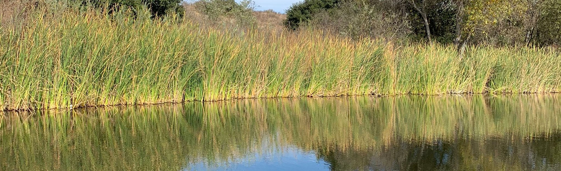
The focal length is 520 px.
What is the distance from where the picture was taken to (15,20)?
21.4ft

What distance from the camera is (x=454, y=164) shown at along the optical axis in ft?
13.7

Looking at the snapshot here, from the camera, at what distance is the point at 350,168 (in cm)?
393

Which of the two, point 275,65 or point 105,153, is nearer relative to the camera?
point 105,153

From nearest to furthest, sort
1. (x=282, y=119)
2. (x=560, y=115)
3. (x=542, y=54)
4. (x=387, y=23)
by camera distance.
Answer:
(x=282, y=119)
(x=560, y=115)
(x=542, y=54)
(x=387, y=23)

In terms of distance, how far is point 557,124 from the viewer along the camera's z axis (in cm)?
680

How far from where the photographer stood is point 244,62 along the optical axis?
878cm

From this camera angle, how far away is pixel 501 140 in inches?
208

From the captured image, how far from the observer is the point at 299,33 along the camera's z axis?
1082 cm

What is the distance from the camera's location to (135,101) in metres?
7.71

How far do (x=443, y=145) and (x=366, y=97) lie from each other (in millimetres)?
5258

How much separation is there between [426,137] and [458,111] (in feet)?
9.86

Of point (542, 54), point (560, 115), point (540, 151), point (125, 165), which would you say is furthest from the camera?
point (542, 54)

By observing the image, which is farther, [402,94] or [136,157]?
[402,94]

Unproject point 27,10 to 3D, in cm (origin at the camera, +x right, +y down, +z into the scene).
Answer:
(-398, -119, 817)

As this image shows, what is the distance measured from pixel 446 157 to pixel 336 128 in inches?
66.6

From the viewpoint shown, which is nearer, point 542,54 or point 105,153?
point 105,153

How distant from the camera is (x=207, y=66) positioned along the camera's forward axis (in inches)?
325

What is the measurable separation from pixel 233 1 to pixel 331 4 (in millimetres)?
5459

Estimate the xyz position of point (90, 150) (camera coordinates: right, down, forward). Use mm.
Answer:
(-1595, 548, 4344)

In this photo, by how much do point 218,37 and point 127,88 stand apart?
1864mm

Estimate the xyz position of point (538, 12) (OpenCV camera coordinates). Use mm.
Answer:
(9158, -2585, 18391)

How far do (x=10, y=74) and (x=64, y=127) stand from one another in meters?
1.32
